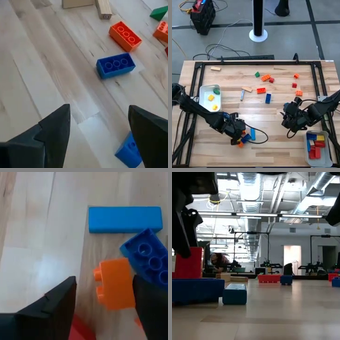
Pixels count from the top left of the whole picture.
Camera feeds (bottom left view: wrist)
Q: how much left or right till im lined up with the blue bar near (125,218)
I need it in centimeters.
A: 2.6 cm to the right
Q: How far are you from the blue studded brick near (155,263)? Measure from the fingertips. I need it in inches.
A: 2.5 in
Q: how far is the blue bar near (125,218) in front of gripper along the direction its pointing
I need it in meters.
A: 0.060 m
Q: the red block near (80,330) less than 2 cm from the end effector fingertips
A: No
